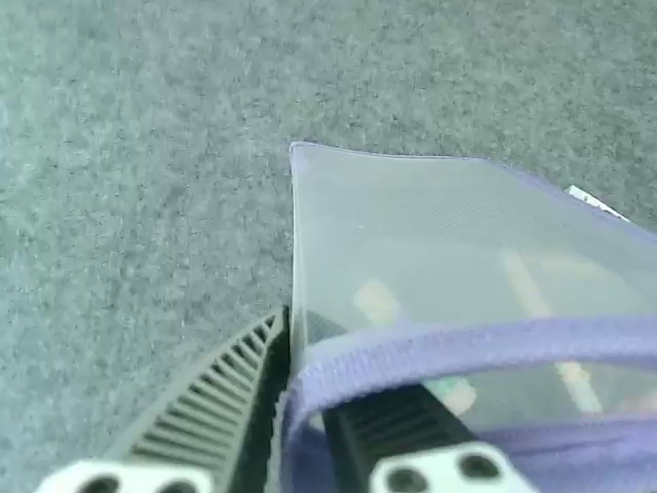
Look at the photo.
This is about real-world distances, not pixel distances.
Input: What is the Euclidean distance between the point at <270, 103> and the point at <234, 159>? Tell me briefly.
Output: That's roughly 0.046m.
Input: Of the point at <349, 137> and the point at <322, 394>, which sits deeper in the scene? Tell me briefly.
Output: Looks like the point at <349, 137>.
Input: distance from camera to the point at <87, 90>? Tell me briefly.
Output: It's about 0.278m away.
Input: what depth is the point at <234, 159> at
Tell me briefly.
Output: 0.277m from the camera.
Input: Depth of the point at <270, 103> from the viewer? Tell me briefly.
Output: The depth is 0.294m.
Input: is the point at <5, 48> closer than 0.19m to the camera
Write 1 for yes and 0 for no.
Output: 0
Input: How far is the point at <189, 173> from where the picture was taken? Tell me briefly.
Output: 0.270m, roughly.
